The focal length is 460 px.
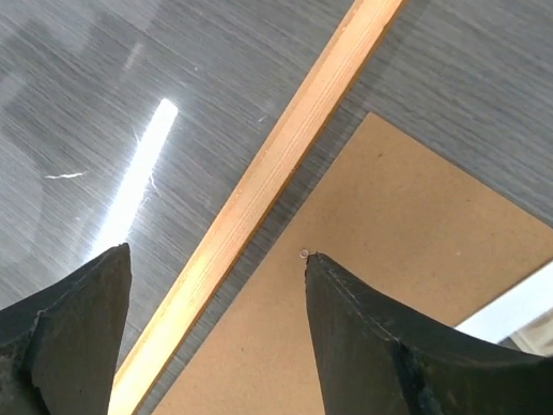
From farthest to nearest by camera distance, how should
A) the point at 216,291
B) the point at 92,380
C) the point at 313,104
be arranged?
the point at 216,291, the point at 313,104, the point at 92,380

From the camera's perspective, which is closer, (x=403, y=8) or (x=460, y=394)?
(x=460, y=394)

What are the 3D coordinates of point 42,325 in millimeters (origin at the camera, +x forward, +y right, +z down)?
(81, -43, 22)

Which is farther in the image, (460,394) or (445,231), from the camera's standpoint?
(445,231)

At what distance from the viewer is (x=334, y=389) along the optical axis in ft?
0.364

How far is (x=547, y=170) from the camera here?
8.74 inches

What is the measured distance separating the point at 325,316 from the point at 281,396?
136 mm

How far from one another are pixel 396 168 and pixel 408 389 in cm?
17.0

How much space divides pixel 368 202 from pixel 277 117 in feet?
0.202

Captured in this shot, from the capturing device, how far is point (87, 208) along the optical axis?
0.249 meters

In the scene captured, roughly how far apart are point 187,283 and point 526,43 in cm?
19.6

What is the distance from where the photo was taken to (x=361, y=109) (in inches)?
9.09

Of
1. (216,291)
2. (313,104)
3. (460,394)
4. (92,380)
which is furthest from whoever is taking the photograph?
(216,291)

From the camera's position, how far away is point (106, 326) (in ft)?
0.378

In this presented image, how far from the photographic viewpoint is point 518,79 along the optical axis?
222 mm

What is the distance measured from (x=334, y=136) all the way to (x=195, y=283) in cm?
10.3

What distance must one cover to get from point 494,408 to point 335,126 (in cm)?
19.0

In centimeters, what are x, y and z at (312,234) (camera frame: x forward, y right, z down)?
(23.3, 1.7, 1.4)

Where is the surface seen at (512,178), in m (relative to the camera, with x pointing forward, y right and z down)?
(0.224, 0.107, -0.013)

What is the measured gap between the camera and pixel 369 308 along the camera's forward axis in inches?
3.84

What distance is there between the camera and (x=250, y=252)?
0.785 ft

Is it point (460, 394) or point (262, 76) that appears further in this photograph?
point (262, 76)

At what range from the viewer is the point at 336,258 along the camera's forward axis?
9.13 inches
